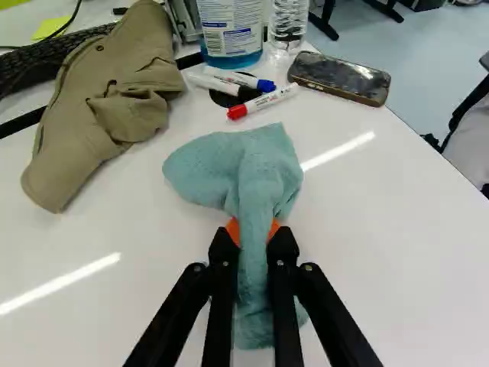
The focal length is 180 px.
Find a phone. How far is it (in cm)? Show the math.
Pixel: (339, 78)
Edges: (292, 63), (388, 92)
Apparent span = √((388 - 292)² + (92 - 63)²) = 100 px
Physical span ≈ 16.2 cm
Depth = focal length · physical span / apparent span = 180 · 16.2 / 100 = 29.2 cm
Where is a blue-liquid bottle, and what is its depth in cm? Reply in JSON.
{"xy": [231, 30], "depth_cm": 27.3}
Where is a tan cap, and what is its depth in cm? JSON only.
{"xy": [125, 92], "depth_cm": 23.2}
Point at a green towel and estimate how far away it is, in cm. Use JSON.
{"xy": [263, 172], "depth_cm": 14.5}
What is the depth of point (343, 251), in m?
0.197
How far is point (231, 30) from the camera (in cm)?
27.3
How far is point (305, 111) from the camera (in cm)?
28.2
